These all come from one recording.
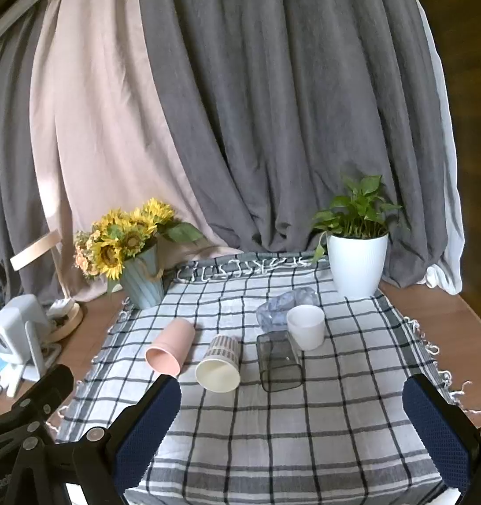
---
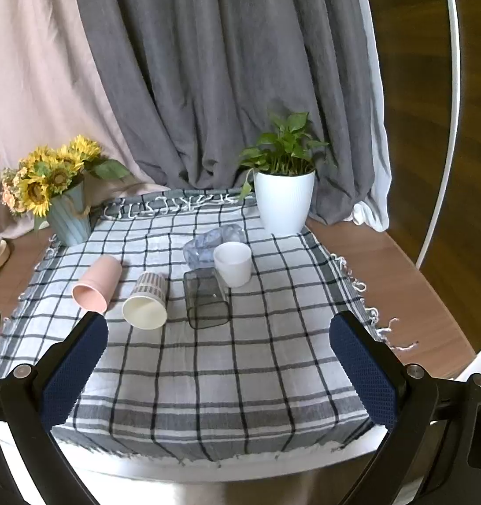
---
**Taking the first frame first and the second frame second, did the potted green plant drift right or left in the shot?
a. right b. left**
b

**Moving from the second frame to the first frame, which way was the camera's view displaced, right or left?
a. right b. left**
b

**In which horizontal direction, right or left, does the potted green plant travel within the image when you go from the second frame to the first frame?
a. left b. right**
b

